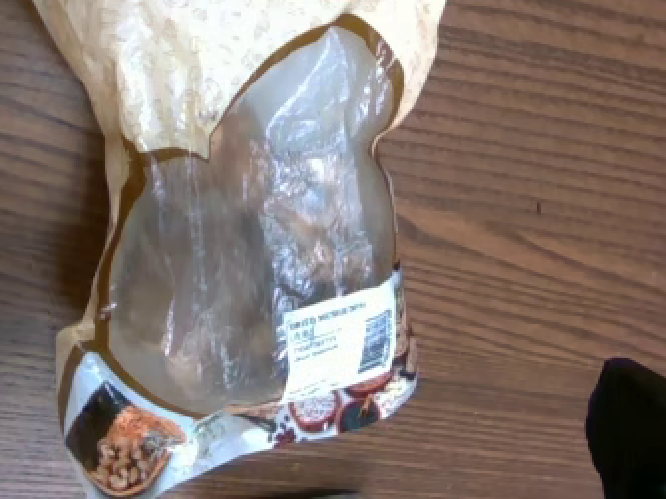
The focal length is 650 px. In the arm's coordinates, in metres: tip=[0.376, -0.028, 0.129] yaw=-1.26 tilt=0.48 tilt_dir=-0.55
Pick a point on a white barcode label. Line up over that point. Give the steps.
White barcode label: at (342, 334)
Spot straight below the gripper: (144, 227)
Offset right in the image ≈ 0.067 m
Offset up in the image ≈ -0.044 m
Image right, in the arm's axes = (cos(yaw), sin(yaw)) = (cos(-1.26), sin(-1.26)) = (0.306, -0.952)
Image up, in the arm's axes = (-sin(yaw), cos(yaw)) = (0.952, 0.306)
Move = offset right * image right + offset up * image up = 0.067 * (0.306, -0.952) + (-0.044) * (0.952, 0.306) = (-0.021, -0.077) m
Target = tip + move = (0.376, -0.028) + (-0.021, -0.077) = (0.355, -0.105) m
Length of the move = sqrt((-0.021)^2 + (-0.077)^2) = 0.080 m
Lined up to begin with (within 0.02 m)? 0.080 >= 0.02, so no
